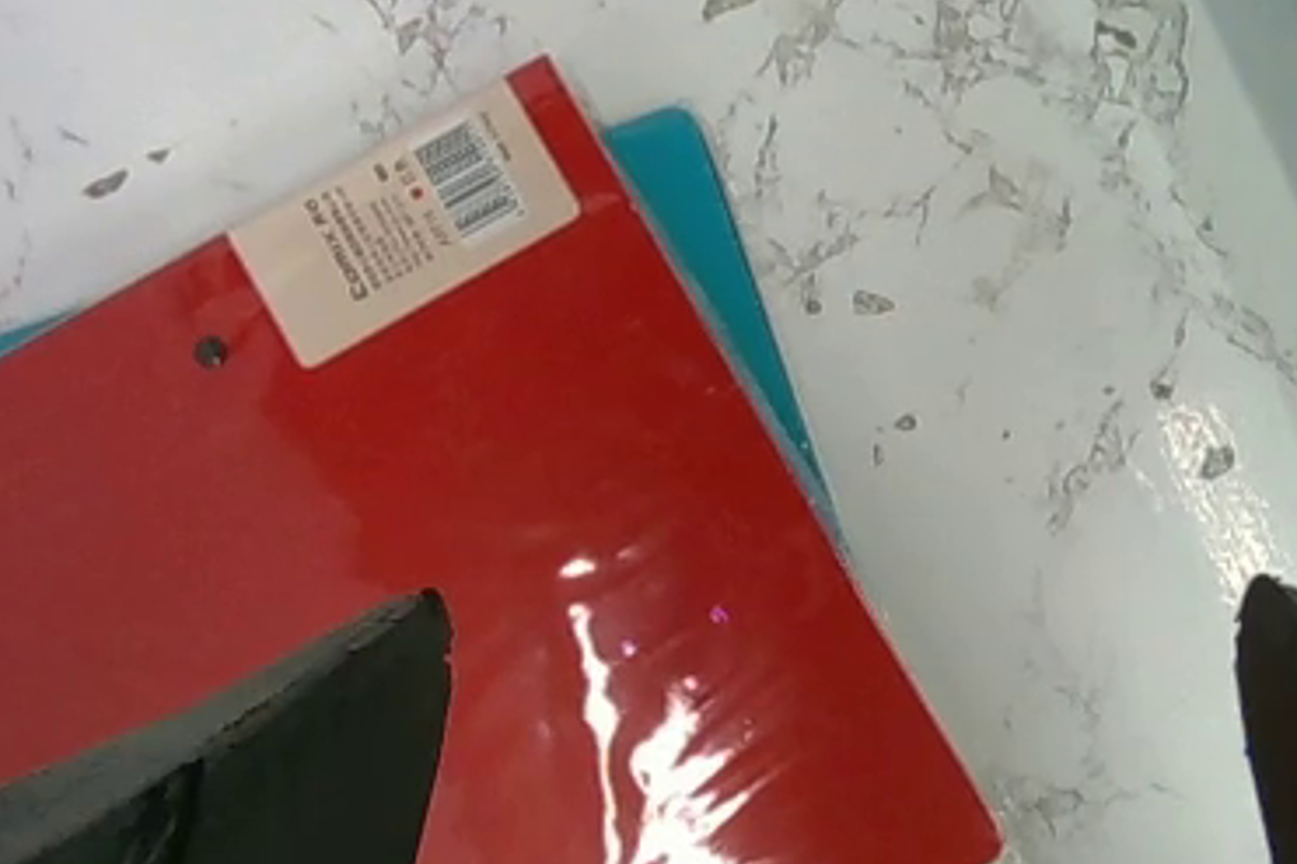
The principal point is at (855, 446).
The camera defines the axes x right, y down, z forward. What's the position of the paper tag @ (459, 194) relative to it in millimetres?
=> (-100, -64, 345)
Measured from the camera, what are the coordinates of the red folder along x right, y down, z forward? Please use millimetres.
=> (-39, 83, 342)
